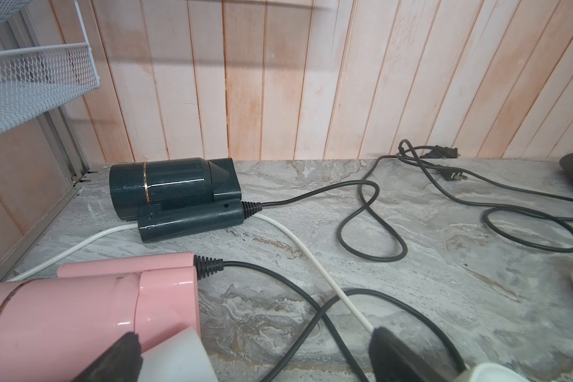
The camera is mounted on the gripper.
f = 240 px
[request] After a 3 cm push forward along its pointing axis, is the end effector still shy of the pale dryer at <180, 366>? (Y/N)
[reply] N
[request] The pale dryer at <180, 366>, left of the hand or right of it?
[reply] left
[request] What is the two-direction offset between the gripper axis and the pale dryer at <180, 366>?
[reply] left: 4.0 cm, down: 3.9 cm
